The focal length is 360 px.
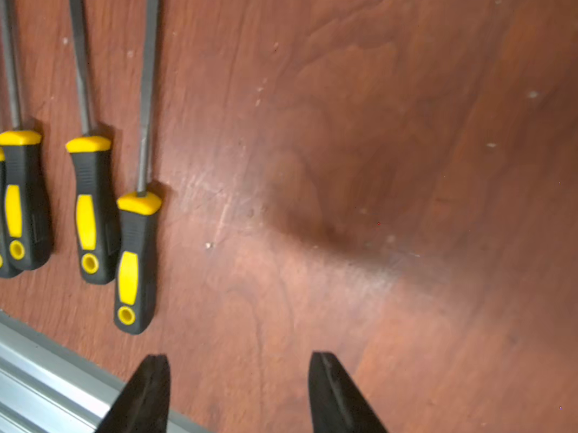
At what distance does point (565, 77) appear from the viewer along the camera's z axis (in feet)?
0.394

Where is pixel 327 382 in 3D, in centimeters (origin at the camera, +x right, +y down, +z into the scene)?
(0.8, 3.5, 8.9)

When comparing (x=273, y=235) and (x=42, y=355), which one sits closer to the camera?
(x=273, y=235)

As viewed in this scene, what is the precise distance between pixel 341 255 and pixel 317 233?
12 millimetres

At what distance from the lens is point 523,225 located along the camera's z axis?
13.6cm

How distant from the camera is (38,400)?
0.199m

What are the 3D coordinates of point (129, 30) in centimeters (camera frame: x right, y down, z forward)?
(-6.4, -6.9, 13.2)

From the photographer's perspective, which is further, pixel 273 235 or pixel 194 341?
pixel 194 341

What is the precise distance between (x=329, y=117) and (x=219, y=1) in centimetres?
5.7

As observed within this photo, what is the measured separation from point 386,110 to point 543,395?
114mm

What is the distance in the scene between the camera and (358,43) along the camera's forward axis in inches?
4.87

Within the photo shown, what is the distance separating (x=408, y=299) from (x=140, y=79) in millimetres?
132

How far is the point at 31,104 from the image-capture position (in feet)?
0.483

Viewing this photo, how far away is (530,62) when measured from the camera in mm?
120

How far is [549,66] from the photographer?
12.0 centimetres

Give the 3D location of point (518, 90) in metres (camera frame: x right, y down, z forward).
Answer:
(0.073, -0.039, 0.123)

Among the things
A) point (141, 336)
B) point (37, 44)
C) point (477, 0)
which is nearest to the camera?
point (477, 0)

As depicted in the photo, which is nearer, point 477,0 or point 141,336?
point 477,0

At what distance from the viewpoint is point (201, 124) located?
0.139 meters

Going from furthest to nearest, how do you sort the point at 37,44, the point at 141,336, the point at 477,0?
the point at 141,336 → the point at 37,44 → the point at 477,0

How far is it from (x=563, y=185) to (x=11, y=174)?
0.214 metres

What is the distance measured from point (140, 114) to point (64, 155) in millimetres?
44

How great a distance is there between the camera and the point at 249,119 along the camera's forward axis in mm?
136
